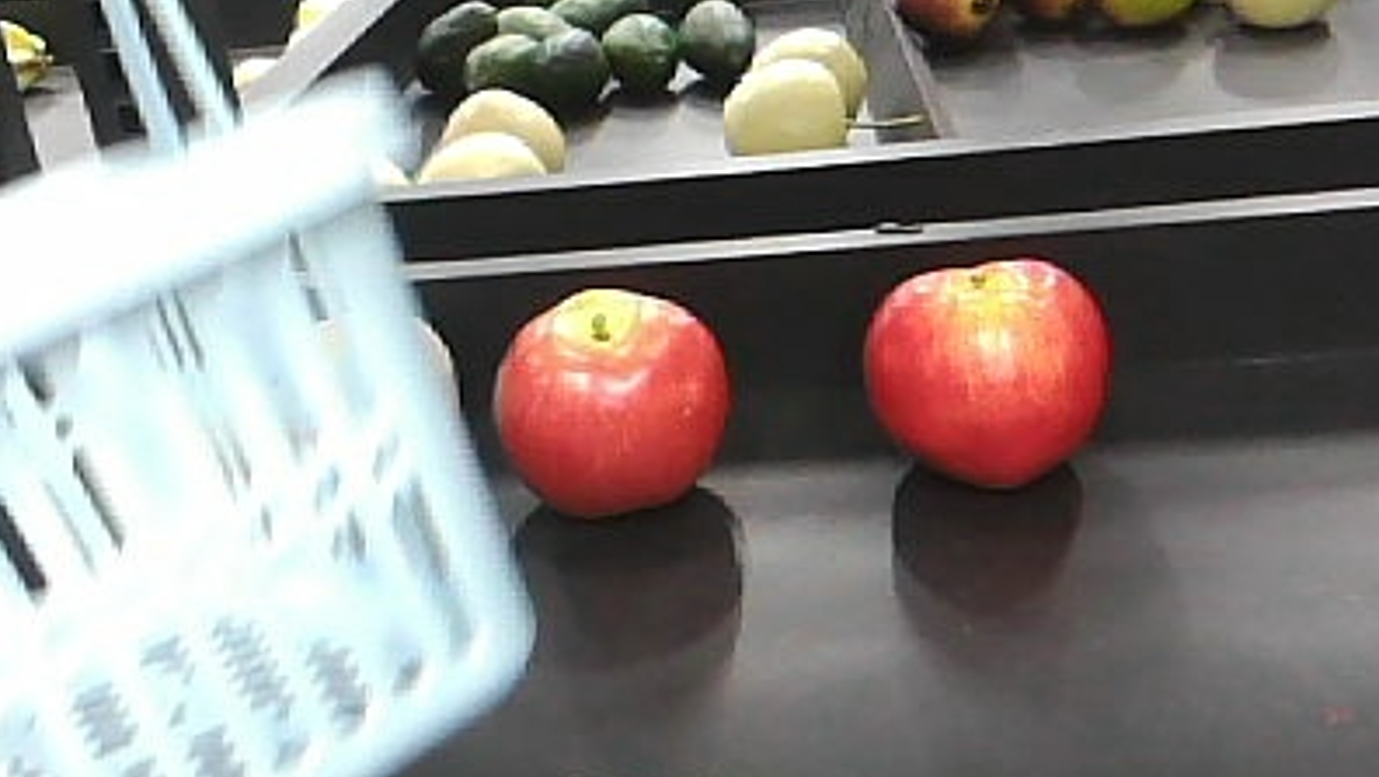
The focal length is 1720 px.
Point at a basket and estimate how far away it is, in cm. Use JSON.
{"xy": [67, 524], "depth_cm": 38.5}
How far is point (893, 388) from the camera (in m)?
0.699
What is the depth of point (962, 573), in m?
0.657
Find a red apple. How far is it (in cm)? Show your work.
Pixel: (611, 402)
Edge pixels: (496, 404), (729, 404)
Size in pixels = 729 - 496 = 233 px
Real size ≈ 9.6 cm
Distance = focal length · real size / size in pixels = 1720 · 9.6 / 233 = 70.9 cm
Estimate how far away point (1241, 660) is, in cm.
58.3
